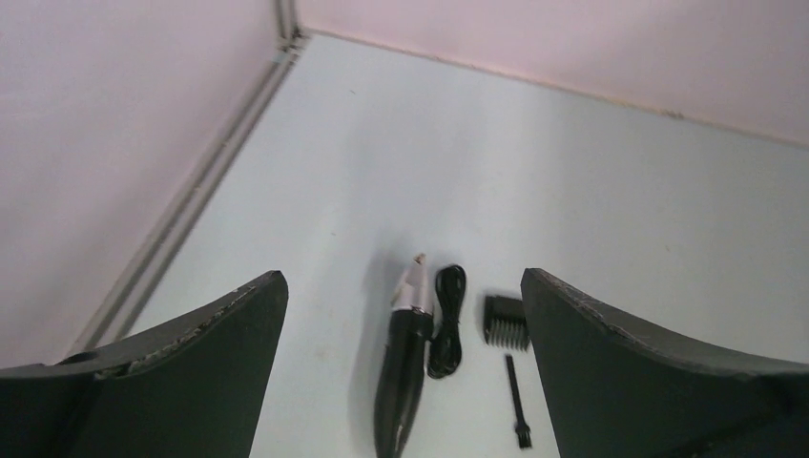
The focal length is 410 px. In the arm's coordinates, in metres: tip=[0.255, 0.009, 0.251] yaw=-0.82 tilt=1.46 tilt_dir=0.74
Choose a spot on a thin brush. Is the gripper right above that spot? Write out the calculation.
Thin brush: pixel (524, 431)
Going straight down, the gripper lands at: (380, 401)
Gap right in the image ≈ 0.126 m
Gap up in the image ≈ -0.016 m
Image right, in the arm's axes = (cos(yaw), sin(yaw)) = (cos(-0.82), sin(-0.82)) = (0.682, -0.731)
Image up, in the arm's axes = (-sin(yaw), cos(yaw)) = (0.731, 0.682)
Move = gap right · image right + gap up · image up = 0.126 · (0.682, -0.731) + (-0.016) · (0.731, 0.682) = (0.074, -0.103) m
Target = tip + move = (0.255, 0.009) + (0.074, -0.103) = (0.329, -0.094) m
Distance to move = √(0.074² + (-0.103)²) = 0.127 m
Lined up (within 0.02 m)? 0.127 ≥ 0.02, so no
